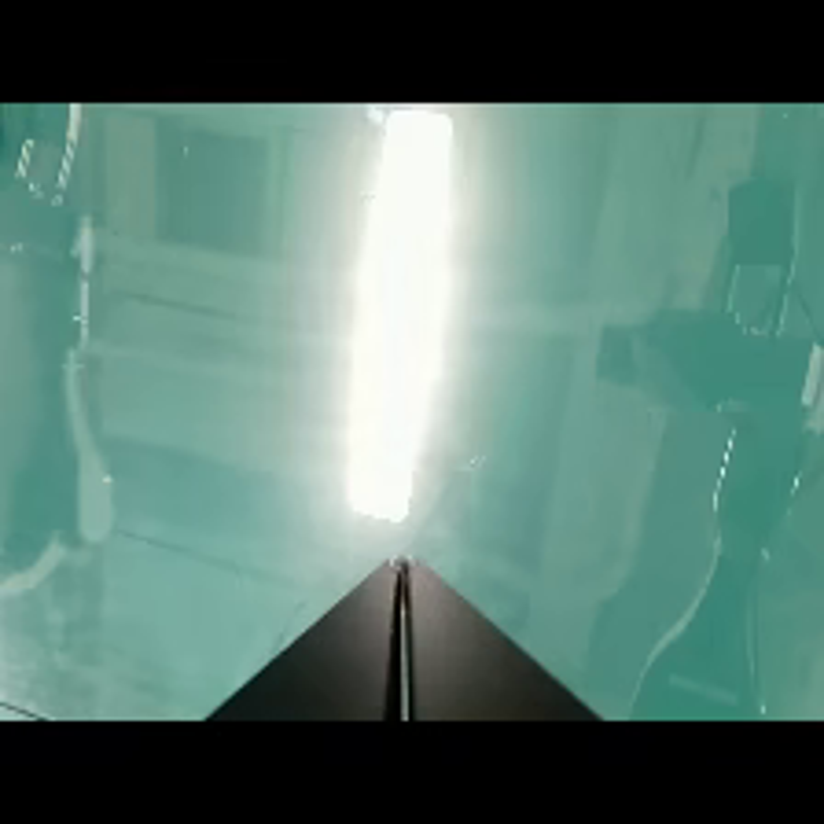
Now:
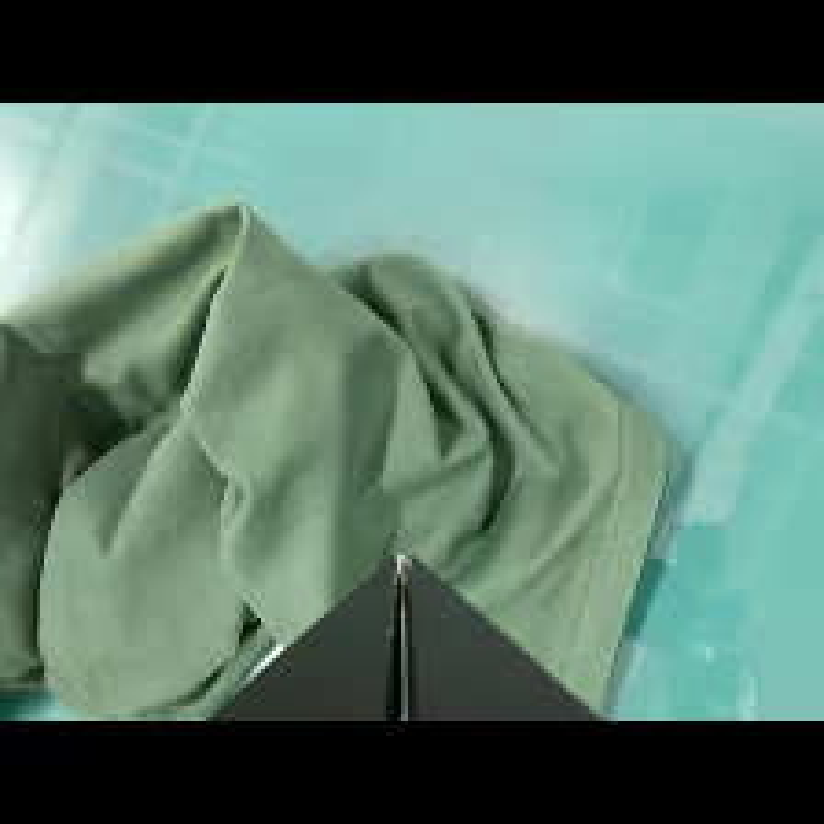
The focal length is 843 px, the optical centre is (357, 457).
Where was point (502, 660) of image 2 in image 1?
on the gripper
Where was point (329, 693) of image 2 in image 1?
on the gripper
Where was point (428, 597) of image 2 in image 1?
on the gripper
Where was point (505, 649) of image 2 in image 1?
on the gripper
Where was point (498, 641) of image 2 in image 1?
on the gripper
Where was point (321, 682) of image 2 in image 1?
on the gripper
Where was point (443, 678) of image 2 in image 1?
on the gripper
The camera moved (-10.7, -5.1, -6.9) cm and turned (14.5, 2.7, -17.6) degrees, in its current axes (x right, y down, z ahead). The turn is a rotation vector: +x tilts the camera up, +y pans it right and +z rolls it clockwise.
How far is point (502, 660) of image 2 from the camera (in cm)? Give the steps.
Match in image 1: it moves with the camera, so can't triangulate
Depth ≈ 12.3 cm
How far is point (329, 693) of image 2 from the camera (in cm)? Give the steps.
Match in image 1: it moves with the camera, so can't triangulate
Depth ≈ 11.0 cm
